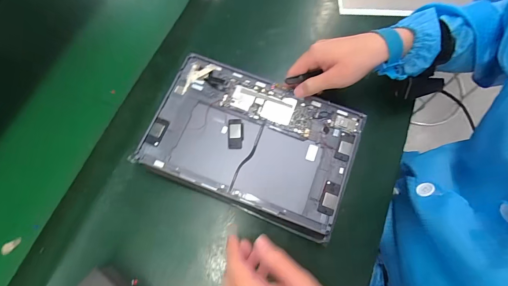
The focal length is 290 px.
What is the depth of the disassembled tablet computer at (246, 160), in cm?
37.1
